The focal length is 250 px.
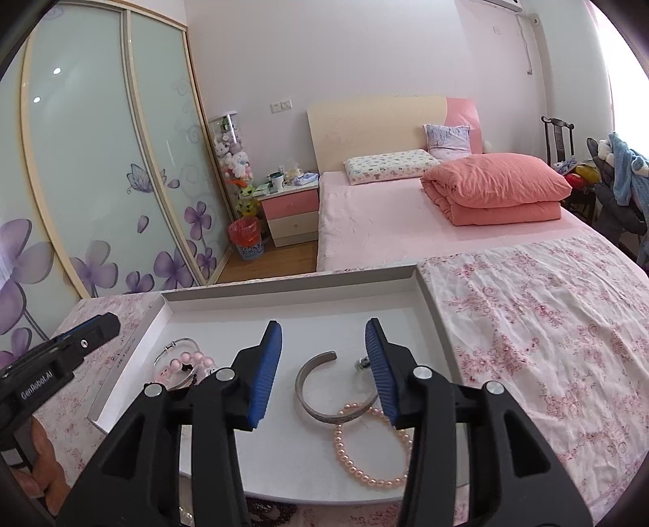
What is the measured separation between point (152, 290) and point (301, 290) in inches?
50.42

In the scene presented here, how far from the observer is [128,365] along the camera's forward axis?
20.7 cm

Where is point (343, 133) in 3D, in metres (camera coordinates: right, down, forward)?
(0.154, -1.044, 1.816)

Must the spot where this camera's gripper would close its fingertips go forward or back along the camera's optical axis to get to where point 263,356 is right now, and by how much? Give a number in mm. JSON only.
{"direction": "back", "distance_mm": 39}

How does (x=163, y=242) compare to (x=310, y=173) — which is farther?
(x=310, y=173)

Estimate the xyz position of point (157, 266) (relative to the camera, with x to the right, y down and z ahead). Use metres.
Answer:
(-0.963, 0.019, 1.222)

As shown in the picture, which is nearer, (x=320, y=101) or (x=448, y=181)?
(x=448, y=181)

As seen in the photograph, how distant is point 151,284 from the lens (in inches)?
45.13

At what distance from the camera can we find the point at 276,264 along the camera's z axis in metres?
1.833

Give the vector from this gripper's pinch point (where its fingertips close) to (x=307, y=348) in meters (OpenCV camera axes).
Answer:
(-0.017, 0.043, 0.096)

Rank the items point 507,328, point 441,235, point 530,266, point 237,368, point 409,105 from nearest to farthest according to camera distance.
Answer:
point 237,368 < point 507,328 < point 530,266 < point 441,235 < point 409,105

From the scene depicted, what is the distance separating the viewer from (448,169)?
994 mm

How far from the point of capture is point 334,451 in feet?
0.454

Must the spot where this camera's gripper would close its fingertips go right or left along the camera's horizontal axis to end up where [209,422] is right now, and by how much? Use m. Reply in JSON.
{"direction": "left", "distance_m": 0.033}

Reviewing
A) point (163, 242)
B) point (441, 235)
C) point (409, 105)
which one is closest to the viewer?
point (441, 235)

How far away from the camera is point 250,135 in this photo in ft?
6.214

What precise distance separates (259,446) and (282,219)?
1.853 meters

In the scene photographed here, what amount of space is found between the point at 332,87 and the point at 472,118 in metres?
1.242

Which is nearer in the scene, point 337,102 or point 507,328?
point 507,328

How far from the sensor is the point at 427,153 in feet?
5.540

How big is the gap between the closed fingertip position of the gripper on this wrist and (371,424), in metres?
0.089

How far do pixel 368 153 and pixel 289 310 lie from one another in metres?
1.917

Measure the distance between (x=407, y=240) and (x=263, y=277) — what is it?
110.0 centimetres

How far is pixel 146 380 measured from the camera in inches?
8.13

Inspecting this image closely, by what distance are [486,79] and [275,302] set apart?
265.7 cm

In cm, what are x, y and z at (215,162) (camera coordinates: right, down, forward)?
(-97.6, -90.4, 196.5)

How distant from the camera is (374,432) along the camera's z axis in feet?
0.474
